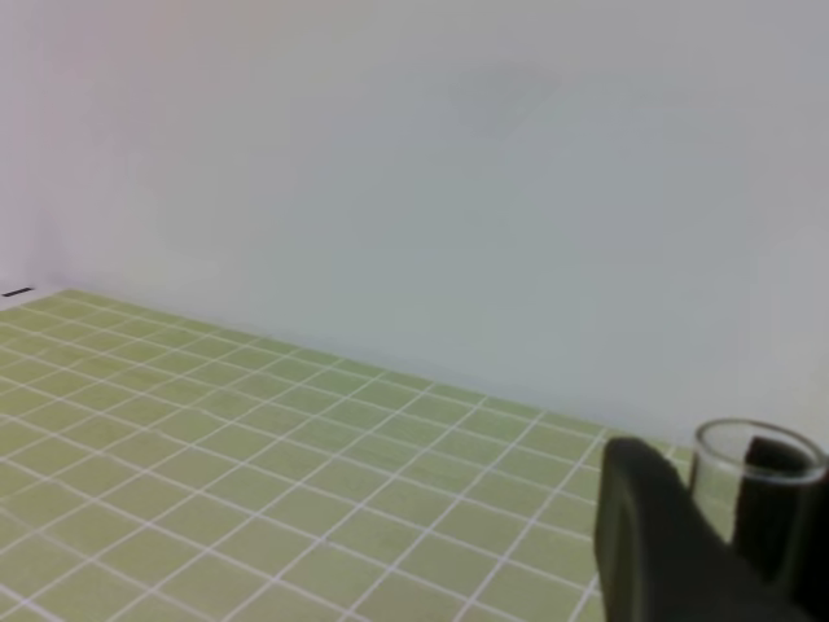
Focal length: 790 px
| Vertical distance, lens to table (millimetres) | 267 |
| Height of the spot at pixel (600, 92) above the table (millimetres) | 228 |
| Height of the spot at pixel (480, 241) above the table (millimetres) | 119 |
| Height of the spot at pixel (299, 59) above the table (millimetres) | 243 |
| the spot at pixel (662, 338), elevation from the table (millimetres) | 69 |
